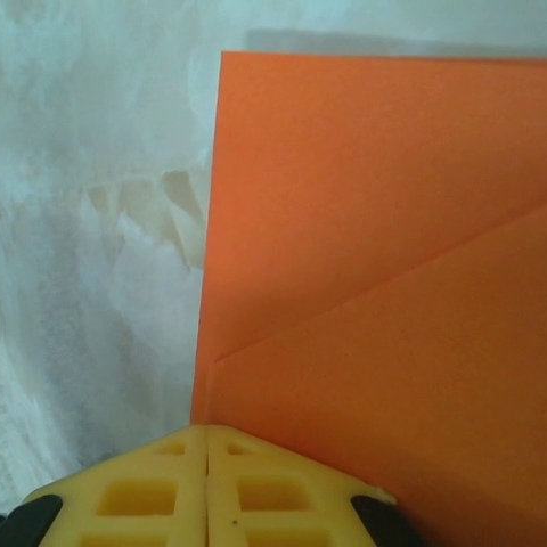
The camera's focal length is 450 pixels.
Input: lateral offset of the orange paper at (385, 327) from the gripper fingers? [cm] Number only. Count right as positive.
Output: 2.4
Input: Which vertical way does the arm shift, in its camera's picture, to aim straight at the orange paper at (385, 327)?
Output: up
